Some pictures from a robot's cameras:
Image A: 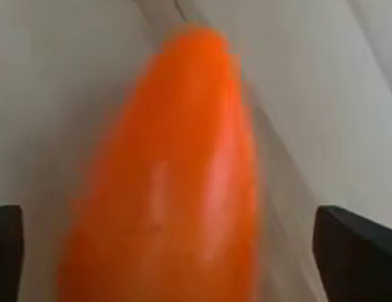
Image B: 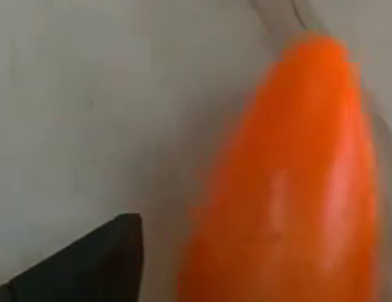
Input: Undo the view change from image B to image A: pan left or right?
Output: left
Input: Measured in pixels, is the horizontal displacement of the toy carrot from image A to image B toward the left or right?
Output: right
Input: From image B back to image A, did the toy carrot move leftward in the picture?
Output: yes
